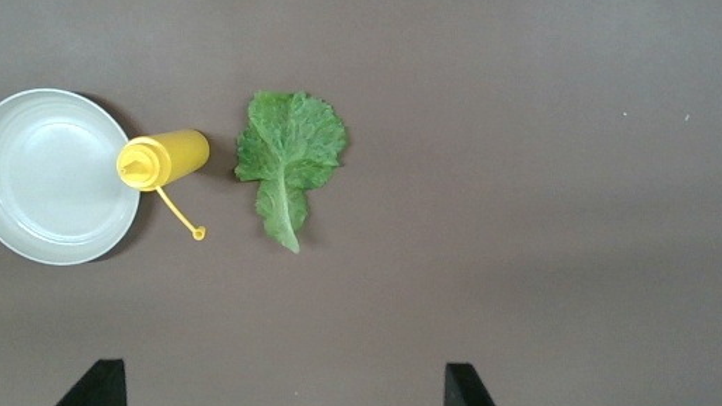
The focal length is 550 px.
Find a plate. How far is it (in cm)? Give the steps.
Pixel: (49, 193)
Opposite edges: (33, 91), (68, 264)
Apparent span = sqrt((68 - 33)^2 + (264 - 91)^2) = 177 px
Physical span ≈ 19.7 cm
Depth = focal length * physical span / apparent span = 550 * 19.7 / 177 = 61.2 cm
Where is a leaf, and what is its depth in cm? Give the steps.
Pixel: (292, 139)
Opposite edges: (257, 211), (312, 97)
Apparent span = sqrt((312 - 257)^2 + (211 - 97)^2) = 127 px
Physical span ≈ 13.7 cm
Depth = focal length * physical span / apparent span = 550 * 13.7 / 127 = 59.3 cm
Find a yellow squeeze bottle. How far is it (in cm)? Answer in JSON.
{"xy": [156, 160], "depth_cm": 46.0}
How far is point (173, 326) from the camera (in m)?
0.645
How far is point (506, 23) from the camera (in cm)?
56.6
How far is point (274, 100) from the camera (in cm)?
58.3
